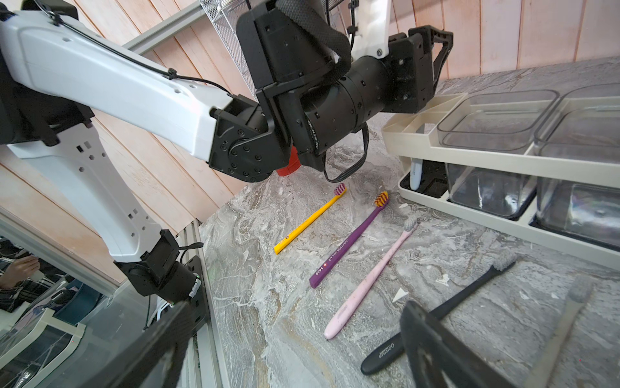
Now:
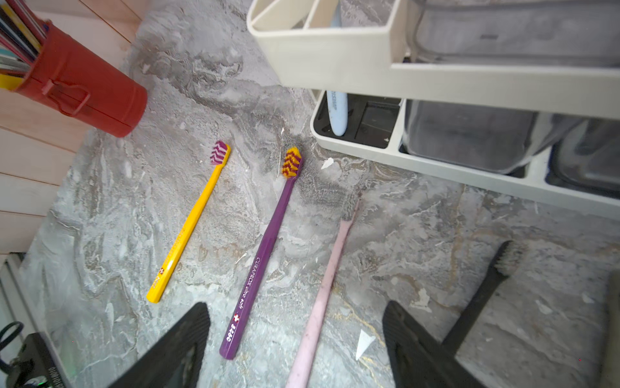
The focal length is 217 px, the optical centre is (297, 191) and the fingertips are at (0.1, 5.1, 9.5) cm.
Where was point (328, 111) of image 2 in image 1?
[410, 179]
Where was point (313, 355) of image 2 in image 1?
[366, 292]
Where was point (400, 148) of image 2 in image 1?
[447, 200]
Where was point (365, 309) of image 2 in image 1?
[406, 278]
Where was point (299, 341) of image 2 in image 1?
[359, 284]
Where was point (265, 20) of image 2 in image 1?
[388, 129]
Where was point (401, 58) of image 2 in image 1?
[436, 146]
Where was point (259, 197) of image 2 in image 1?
[356, 215]
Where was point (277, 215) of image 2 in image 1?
[364, 223]
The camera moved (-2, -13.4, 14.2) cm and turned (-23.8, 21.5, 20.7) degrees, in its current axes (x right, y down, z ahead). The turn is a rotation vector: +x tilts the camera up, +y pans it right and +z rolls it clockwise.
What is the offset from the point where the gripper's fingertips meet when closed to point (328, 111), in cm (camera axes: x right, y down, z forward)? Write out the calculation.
In image 1: (410, 179)
Lens distortion: small, but non-square pixels can throw off triangulation
Depth by eye ≈ 19.1 cm
Right of the camera ≈ 2.8 cm
Down from the camera ≈ -6.6 cm
Offset = (right, down, depth) - fingertips = (2.8, -6.6, 19.1) - (0.1, 5.1, 9.5) = (2.7, -11.7, 9.6) cm
Between the fingers? no
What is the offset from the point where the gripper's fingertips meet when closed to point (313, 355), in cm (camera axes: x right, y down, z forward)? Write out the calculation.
In image 1: (366, 292)
Lens distortion: small
Corrected for the turn = (366, 292) rotated by (23.8, -21.5, -20.7) degrees = (293, 181)
Disparity in y = 181 - 355 = -174 px
Pixels from centre = 181 - 191 = -10 px
Depth = (focal length * move down - pixels from centre * move ahead) / disparity = (217 * (-13.4) - (-10) * 14.2) / (-174) = (-2907.8 - (-142)) / (-174) = -2765.8 / (-174) = 15.9 cm
Right of the camera ≈ 1.2 cm
Down from the camera ≈ 11.3 cm
Offset = (right, down, depth) - fingertips = (1.2, 11.3, 15.9) - (0.1, 5.1, 9.5) = (1.1, 6.2, 6.4) cm
Between the fingers? no
